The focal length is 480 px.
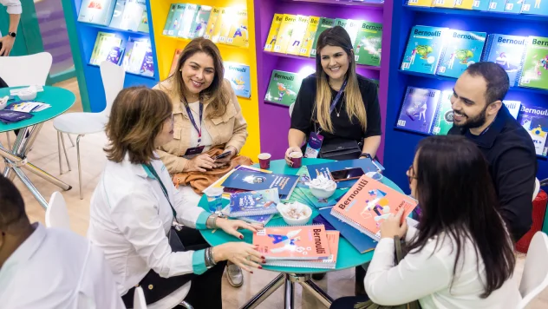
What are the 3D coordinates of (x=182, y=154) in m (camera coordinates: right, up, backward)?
(-0.58, 0.00, -3.04)

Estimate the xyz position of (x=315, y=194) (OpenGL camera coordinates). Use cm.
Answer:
(20, -20, -238)

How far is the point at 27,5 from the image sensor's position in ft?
20.7

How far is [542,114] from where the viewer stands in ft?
11.0

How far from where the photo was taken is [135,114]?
2023mm

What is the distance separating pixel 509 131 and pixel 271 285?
153cm

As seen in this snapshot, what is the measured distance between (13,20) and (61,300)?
4659 millimetres

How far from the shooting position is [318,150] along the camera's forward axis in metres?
3.16

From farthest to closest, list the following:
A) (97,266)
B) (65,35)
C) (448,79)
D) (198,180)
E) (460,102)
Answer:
(65,35) > (448,79) > (198,180) > (460,102) > (97,266)

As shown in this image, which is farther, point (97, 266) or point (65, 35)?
point (65, 35)

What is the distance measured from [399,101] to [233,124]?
4.67 ft

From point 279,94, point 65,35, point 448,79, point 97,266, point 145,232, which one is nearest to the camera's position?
point 97,266

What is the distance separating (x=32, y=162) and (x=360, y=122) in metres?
3.47

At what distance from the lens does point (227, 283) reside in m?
3.16

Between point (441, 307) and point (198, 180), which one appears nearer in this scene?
point (441, 307)

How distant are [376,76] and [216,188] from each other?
2089 mm

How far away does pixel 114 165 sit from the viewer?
80.9 inches

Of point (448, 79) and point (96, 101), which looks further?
point (96, 101)

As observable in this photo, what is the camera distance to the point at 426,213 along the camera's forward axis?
5.37ft

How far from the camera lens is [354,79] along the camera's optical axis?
10.2 feet

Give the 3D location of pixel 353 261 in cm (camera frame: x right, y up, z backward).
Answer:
(32, -43, -194)

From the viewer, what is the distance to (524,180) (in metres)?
2.16

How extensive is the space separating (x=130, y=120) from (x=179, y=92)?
0.96m
